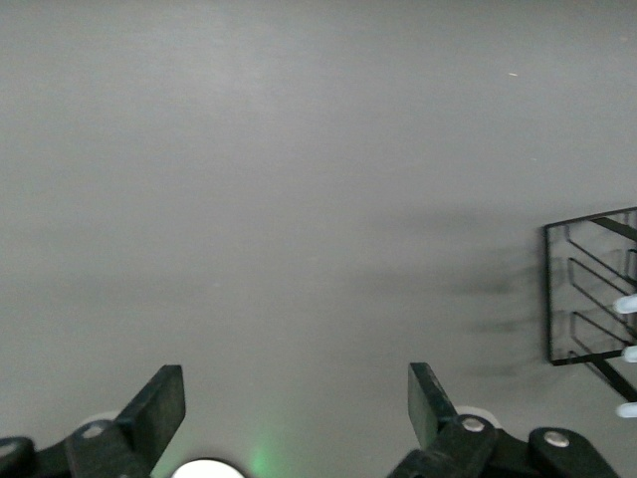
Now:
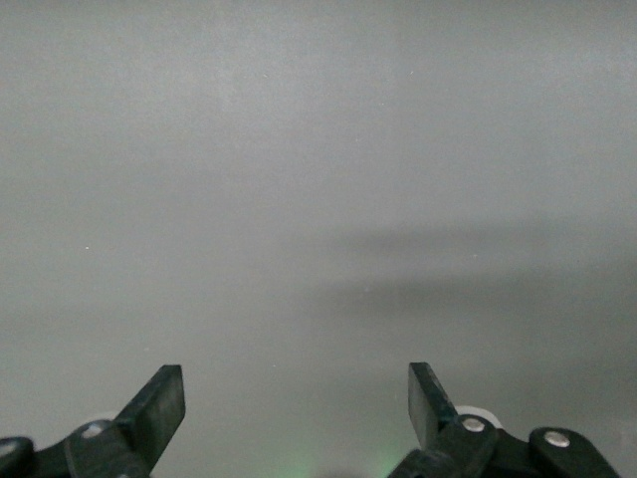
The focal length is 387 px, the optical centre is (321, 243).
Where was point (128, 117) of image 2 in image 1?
out of view
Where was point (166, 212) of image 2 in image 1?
[33, 206]
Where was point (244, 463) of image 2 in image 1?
hidden
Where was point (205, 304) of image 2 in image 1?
[75, 290]
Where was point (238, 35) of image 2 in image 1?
[79, 46]
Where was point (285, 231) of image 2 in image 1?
[138, 228]
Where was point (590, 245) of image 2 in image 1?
[423, 253]
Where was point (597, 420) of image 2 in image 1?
hidden
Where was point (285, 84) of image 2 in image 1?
[125, 93]
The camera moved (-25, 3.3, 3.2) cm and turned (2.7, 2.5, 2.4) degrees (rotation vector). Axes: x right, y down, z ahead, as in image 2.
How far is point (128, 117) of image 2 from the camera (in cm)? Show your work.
Match in image 1: out of view, so can't triangulate
Depth: about 49.5 cm
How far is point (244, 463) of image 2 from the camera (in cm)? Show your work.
Match in image 1: hidden, so can't triangulate
Depth: about 63.4 cm
